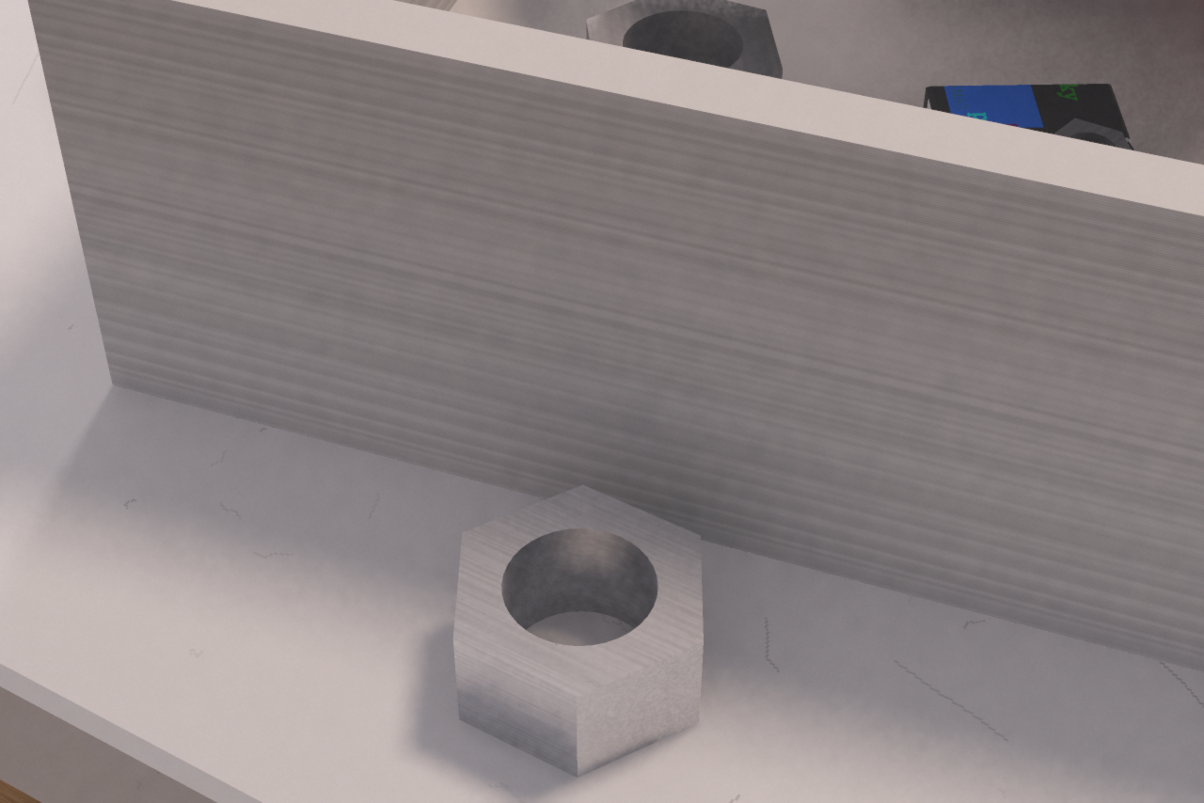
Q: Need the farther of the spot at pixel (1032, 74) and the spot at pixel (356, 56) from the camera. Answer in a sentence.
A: Of the two, the spot at pixel (1032, 74) and the spot at pixel (356, 56), the farther is the spot at pixel (1032, 74).
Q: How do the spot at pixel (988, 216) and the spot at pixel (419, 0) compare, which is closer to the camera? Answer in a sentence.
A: The spot at pixel (988, 216) and the spot at pixel (419, 0) differ in depth, and the closer of them is the spot at pixel (988, 216).
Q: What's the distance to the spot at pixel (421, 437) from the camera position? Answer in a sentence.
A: In camera coordinates, the spot at pixel (421, 437) has a depth of 12.0 in.
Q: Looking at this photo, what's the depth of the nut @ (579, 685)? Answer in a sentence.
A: The depth of the nut @ (579, 685) is 10.1 in.
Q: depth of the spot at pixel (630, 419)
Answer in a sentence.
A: Measured from the camera, the spot at pixel (630, 419) is 11.3 in away.
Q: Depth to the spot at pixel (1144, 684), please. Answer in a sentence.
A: From where the picture was taken, the spot at pixel (1144, 684) is about 11.0 in away.
